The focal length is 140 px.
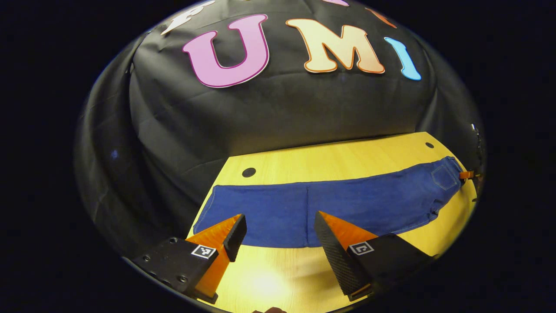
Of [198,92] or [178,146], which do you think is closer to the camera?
[198,92]

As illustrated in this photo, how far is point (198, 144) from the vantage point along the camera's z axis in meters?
0.54

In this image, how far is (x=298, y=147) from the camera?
1.802 feet

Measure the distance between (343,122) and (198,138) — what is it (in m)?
0.58

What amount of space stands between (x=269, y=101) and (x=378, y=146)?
0.45 metres

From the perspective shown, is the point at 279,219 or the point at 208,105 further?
the point at 208,105

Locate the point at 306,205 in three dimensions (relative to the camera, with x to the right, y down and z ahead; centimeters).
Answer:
(6.9, 12.8, 31.9)

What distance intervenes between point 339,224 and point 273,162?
41.6 cm

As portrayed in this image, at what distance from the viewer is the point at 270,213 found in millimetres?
322

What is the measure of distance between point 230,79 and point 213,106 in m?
0.13

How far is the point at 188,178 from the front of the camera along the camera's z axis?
61.1cm

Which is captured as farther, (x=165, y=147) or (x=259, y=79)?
(x=165, y=147)

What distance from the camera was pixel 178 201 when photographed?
604mm

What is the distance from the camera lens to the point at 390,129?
1.432ft

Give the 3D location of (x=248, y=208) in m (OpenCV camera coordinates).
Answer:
(-0.080, 0.151, 0.348)

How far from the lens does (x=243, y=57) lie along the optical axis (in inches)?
11.82

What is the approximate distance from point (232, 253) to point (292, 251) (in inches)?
7.83

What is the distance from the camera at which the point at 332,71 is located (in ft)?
1.06

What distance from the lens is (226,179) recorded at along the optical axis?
49.6 cm

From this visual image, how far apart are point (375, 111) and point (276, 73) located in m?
0.39

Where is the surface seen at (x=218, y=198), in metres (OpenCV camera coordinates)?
(-0.192, 0.144, 0.402)
